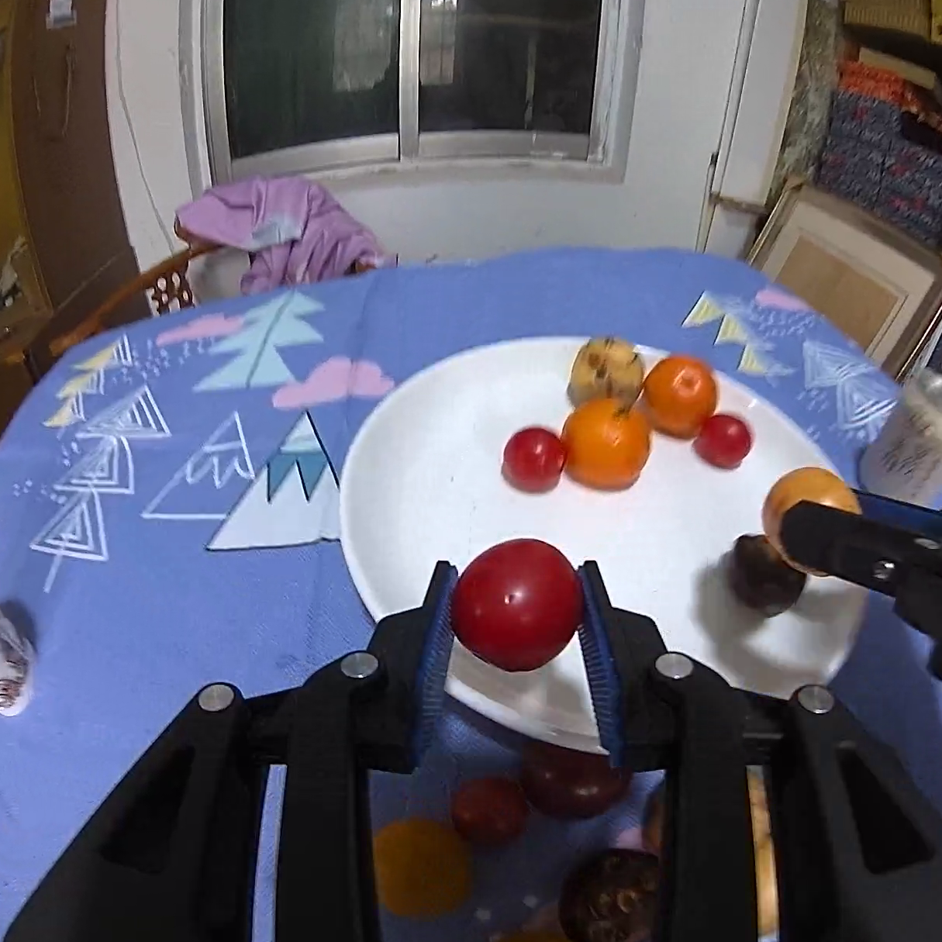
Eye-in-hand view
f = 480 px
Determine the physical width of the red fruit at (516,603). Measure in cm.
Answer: 3.0 cm
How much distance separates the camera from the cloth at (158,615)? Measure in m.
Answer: 0.182 m
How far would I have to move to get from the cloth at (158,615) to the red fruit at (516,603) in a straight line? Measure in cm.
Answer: 20.3 cm
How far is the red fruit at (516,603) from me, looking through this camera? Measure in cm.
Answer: 10.0 cm
